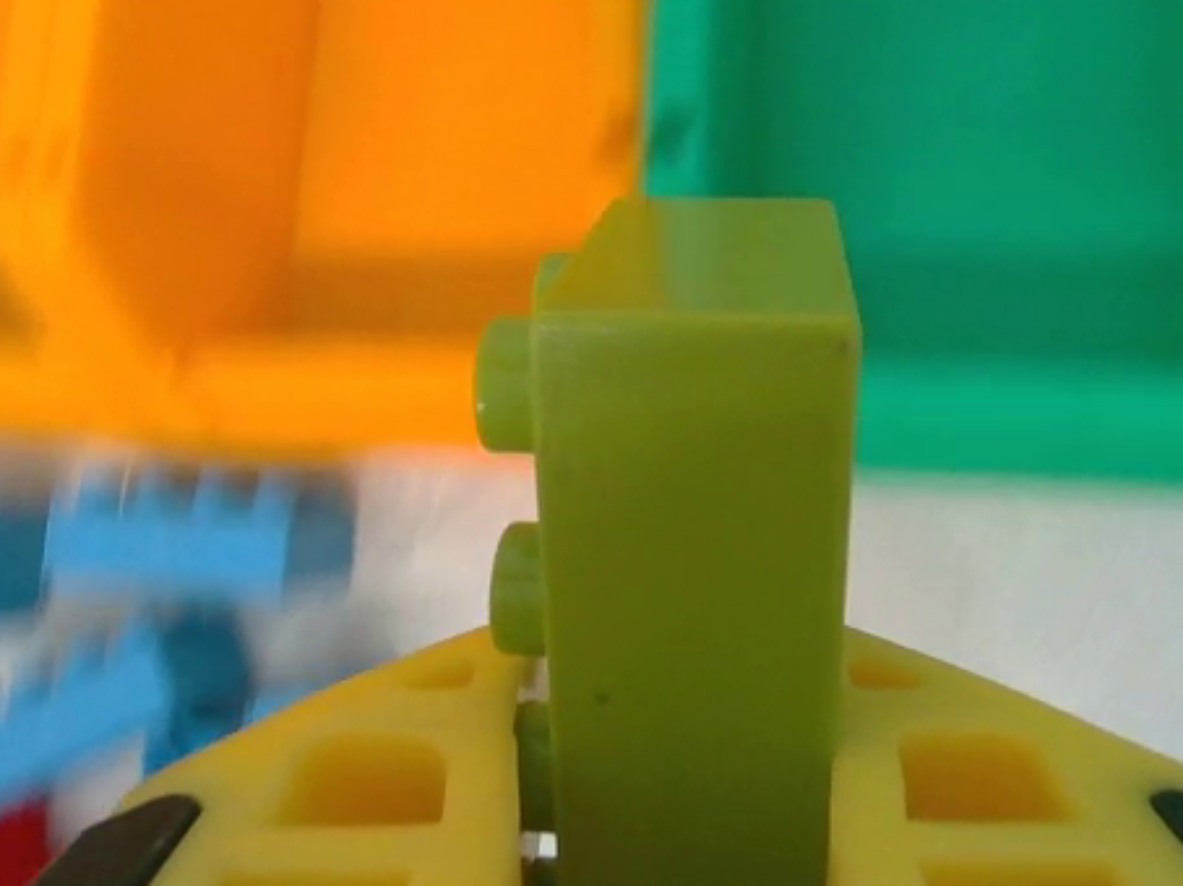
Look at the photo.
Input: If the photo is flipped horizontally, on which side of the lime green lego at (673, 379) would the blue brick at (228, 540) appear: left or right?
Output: Right.
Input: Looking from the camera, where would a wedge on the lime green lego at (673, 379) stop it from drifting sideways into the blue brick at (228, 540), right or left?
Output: Left.
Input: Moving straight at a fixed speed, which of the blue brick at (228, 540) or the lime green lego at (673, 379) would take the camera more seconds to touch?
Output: The blue brick.
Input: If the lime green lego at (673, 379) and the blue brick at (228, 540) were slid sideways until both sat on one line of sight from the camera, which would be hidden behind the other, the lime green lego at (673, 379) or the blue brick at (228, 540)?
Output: The blue brick.
